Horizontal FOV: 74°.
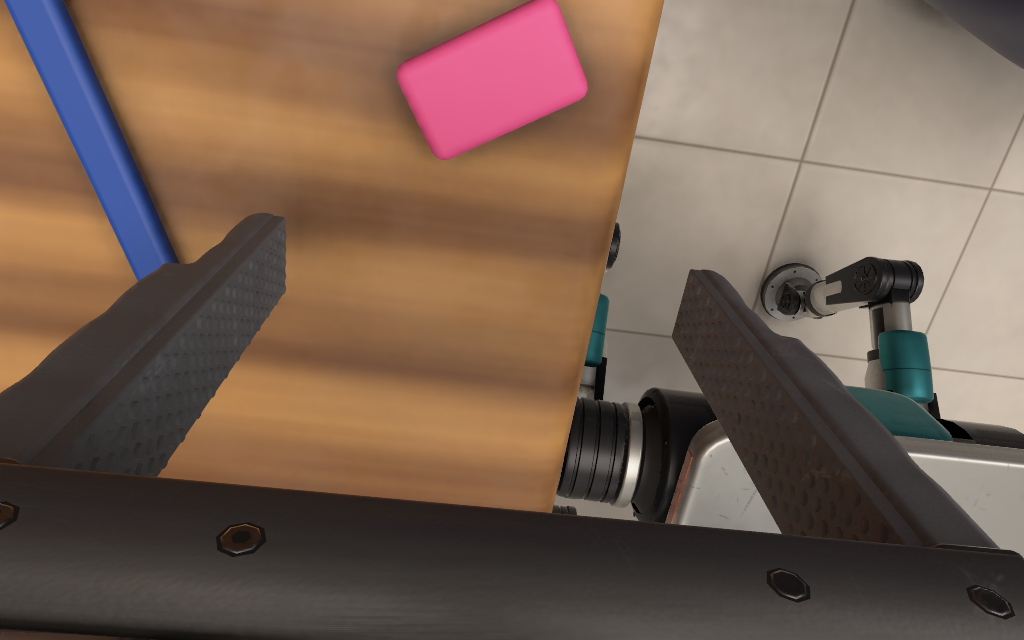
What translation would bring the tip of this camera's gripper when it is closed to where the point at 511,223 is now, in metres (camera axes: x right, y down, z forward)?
(0.007, -0.020, 0.018)

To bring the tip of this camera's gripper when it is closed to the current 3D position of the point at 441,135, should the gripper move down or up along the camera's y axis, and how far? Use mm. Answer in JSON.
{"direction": "up", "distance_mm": 41}

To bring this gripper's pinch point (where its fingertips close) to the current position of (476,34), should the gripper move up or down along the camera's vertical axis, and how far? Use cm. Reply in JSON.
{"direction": "up", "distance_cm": 6.7}

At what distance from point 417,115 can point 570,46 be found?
0.047 meters

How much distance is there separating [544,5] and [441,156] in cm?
5.0

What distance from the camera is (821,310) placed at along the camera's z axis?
1.022 meters

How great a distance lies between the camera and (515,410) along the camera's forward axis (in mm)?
257

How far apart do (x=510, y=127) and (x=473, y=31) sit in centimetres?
2.8

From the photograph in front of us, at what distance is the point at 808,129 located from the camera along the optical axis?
103.1 cm

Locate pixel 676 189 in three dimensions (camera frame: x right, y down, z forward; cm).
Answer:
(25.7, -20.4, 106.2)

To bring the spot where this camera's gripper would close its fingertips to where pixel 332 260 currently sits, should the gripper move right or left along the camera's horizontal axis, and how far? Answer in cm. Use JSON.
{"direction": "left", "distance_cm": 5.3}

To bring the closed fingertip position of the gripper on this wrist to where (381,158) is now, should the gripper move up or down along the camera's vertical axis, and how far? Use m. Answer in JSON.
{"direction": "up", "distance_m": 0.039}

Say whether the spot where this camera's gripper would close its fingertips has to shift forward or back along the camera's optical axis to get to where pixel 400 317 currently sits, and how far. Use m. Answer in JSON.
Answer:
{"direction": "forward", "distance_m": 0.031}

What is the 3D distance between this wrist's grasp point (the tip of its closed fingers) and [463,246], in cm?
2.6

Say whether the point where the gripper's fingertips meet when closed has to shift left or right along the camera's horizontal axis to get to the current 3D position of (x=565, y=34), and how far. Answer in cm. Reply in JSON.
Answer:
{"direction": "right", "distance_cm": 2.2}

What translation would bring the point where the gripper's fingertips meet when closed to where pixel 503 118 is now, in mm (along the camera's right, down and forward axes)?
(5, -46, -11)

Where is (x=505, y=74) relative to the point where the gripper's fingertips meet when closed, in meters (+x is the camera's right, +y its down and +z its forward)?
(0.005, -0.057, -0.016)

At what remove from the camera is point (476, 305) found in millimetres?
238

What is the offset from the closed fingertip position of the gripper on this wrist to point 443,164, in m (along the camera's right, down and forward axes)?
(-0.015, -0.037, 0.009)

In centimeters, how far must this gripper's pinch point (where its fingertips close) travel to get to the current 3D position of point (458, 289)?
3.0
